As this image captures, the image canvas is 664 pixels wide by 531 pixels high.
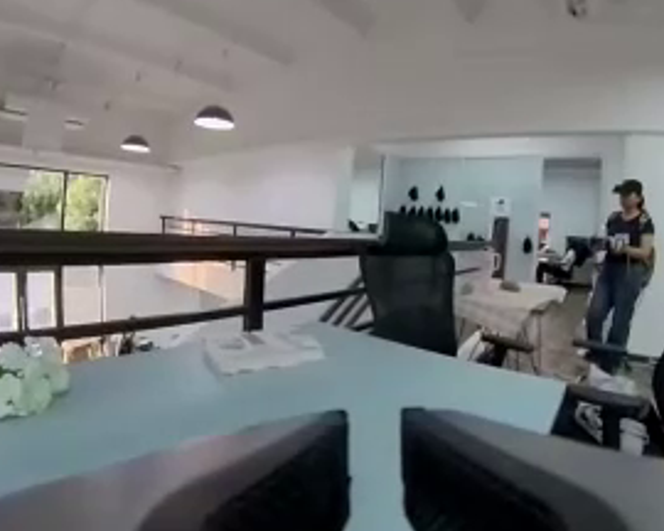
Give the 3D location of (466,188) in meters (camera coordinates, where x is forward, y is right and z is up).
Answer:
(5.185, 1.988, 1.148)

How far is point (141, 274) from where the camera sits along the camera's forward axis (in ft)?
18.598

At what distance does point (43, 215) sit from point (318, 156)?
4.560m

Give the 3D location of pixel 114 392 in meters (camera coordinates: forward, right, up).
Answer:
(0.613, -0.387, -0.228)

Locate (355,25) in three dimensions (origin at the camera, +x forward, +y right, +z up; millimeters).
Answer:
(4075, 231, 2998)

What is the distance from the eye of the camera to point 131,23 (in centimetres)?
401.8

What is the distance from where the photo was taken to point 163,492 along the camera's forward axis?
66mm

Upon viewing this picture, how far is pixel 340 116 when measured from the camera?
4780 mm

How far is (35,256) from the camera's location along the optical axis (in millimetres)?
707

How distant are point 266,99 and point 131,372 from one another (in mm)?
5661

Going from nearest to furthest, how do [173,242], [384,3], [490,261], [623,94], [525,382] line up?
1. [525,382]
2. [173,242]
3. [490,261]
4. [623,94]
5. [384,3]

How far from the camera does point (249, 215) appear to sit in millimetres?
6023

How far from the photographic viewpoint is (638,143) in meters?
2.715

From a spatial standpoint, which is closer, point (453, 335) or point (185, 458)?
point (185, 458)

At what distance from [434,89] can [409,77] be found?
40.1cm

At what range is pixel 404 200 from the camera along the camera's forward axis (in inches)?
222.58

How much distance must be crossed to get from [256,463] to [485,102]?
426.6 cm

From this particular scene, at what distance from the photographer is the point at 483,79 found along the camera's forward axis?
354.7cm

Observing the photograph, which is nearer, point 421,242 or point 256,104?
point 421,242

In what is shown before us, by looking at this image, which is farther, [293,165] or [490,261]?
[293,165]

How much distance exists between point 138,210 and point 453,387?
260.79 inches

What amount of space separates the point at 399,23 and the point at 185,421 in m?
4.906

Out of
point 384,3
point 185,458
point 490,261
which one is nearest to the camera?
point 185,458
